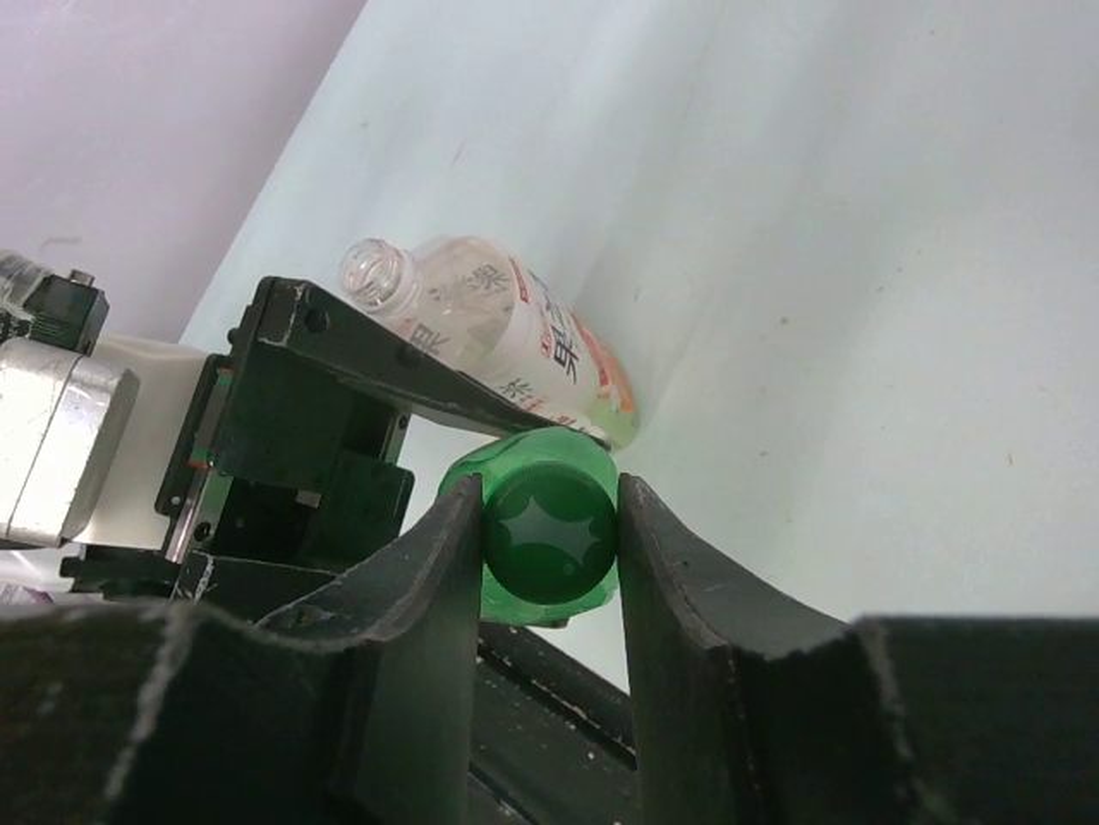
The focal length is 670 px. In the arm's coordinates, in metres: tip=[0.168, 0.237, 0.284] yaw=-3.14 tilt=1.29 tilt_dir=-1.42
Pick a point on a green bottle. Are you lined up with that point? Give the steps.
Green bottle: pixel (552, 480)
Where the gripper would land if lowered straight down: (551, 492)
Offset right in the picture ≈ 0.006 m
Offset up in the picture ≈ -0.001 m
Picture right, in the arm's axes = (cos(yaw), sin(yaw)) = (cos(-3.14), sin(-3.14)) = (-1.000, -0.002)
Picture up, in the arm's axes = (-sin(yaw), cos(yaw)) = (0.002, -1.000)
Move = offset right · picture right + offset up · picture up = 0.006 · (-1.000, -0.002) + (-0.001) · (0.002, -1.000) = (-0.006, 0.001) m
Goal = tip + move = (0.168, 0.237) + (-0.006, 0.001) = (0.162, 0.238) m
Length of the move = √((-0.006)² + 0.001²) = 0.006 m
Lined up (within 0.02 m)? 0.006 < 0.02, so yes
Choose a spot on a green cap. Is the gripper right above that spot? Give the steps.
Green cap: pixel (552, 523)
Where the gripper would land if lowered straight down: (551, 492)
Offset right in the picture ≈ 0.006 m
Offset up in the picture ≈ -0.010 m
Picture right, in the arm's axes = (cos(yaw), sin(yaw)) = (cos(-3.14), sin(-3.14)) = (-1.000, -0.002)
Picture up, in the arm's axes = (-sin(yaw), cos(yaw)) = (0.002, -1.000)
Move = offset right · picture right + offset up · picture up = 0.006 · (-1.000, -0.002) + (-0.010) · (0.002, -1.000) = (-0.006, 0.010) m
Goal = tip + move = (0.168, 0.237) + (-0.006, 0.010) = (0.162, 0.247) m
Length of the move = √((-0.006)² + 0.010²) = 0.012 m
Lined up (within 0.02 m)? 0.012 < 0.02, so yes
